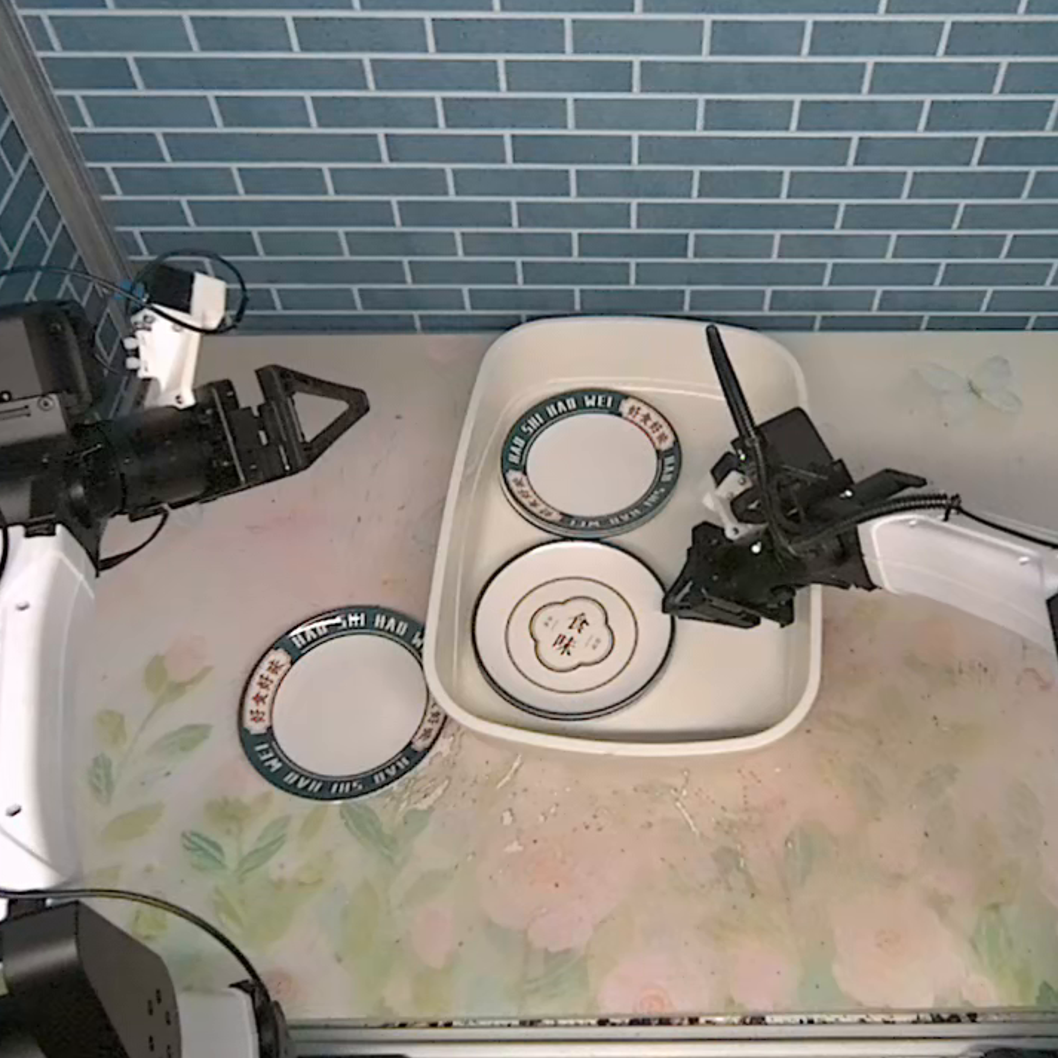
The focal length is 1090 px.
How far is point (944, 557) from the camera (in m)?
0.654
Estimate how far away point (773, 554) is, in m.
0.837
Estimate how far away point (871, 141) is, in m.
1.077
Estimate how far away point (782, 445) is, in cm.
80.7
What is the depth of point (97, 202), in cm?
111.5
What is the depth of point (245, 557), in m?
1.069
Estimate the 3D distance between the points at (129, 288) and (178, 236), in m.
0.558
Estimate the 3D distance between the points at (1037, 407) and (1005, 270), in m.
0.155
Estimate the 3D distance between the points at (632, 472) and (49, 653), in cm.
66.5
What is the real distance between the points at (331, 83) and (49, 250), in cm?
33.8
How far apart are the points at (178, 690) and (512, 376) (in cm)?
42.6
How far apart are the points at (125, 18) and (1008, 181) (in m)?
0.859
